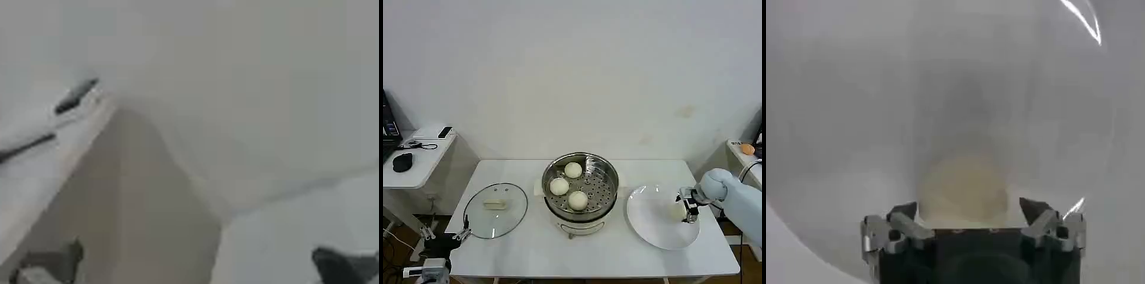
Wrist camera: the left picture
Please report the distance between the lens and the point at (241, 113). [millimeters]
It's 734 mm away.
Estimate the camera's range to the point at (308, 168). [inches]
The camera is 29.2 in from the point at (308, 168).
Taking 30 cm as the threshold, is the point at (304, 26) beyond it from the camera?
Yes.
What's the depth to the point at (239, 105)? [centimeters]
That's 73.0 cm.
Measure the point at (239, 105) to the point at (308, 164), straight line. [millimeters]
Straight line: 112 mm.
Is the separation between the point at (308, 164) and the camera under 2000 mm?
Yes.
